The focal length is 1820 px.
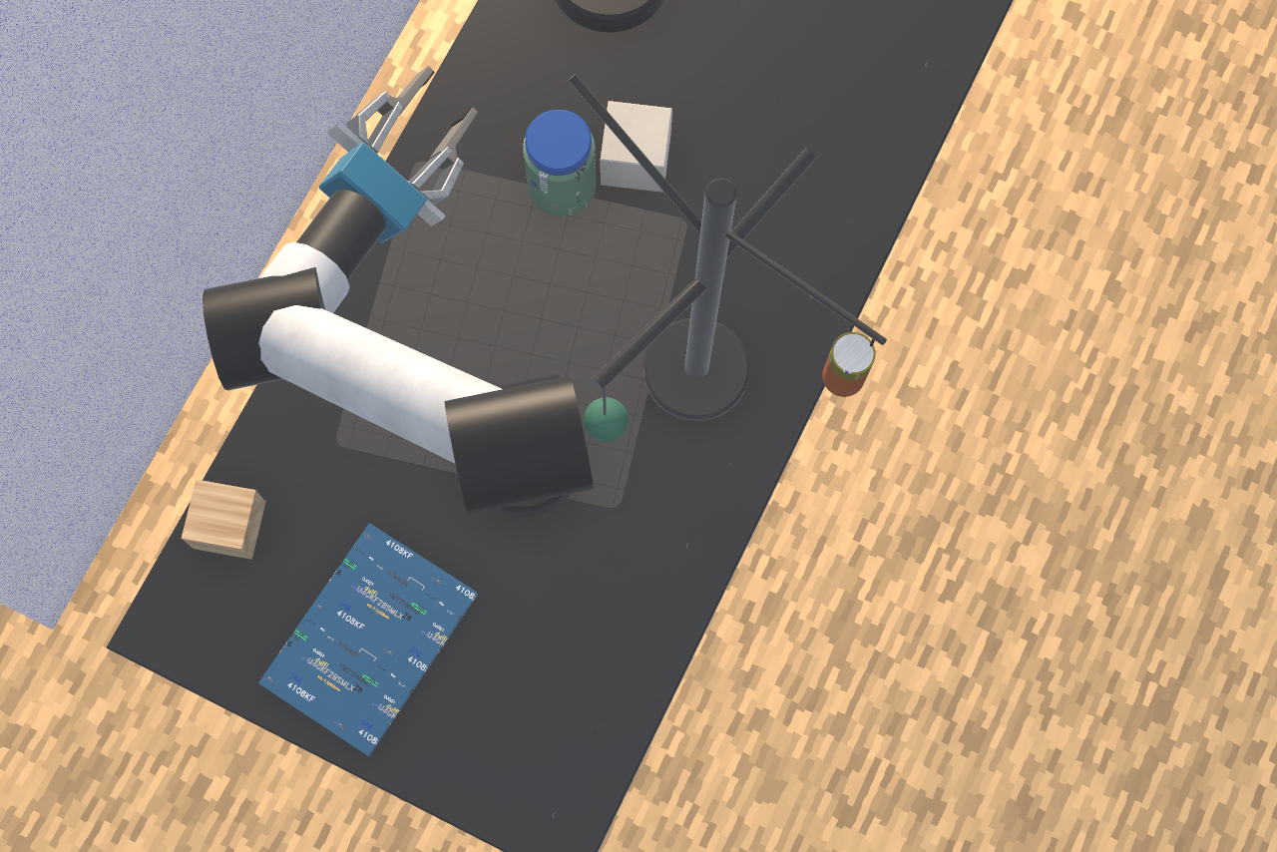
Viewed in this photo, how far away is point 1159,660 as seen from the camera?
8.513ft

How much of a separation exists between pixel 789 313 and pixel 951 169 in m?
1.07

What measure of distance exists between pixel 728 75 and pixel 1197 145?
120.6 cm

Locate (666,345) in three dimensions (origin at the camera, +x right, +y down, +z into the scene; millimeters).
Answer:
(28, -79, 1783)

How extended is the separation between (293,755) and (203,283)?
672 millimetres

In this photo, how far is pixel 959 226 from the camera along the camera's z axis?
9.068 feet

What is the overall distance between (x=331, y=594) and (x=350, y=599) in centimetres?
1.9

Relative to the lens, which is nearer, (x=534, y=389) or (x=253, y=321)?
(x=534, y=389)

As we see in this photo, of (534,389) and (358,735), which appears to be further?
(358,735)

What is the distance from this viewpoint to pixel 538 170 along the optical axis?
68.38 inches

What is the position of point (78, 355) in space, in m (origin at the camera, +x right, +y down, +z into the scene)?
(-0.694, -0.087, 2.251)

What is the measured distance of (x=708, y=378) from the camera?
177.4cm

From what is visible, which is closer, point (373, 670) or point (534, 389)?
point (534, 389)

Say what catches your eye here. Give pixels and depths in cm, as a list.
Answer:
- jar (560, 163): 172.1 cm
- book (368, 639): 171.0 cm

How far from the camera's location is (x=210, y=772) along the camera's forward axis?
2541mm

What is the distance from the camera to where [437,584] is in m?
1.72

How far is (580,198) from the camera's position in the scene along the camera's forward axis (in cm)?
179.3

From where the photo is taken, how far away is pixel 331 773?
2.54 m
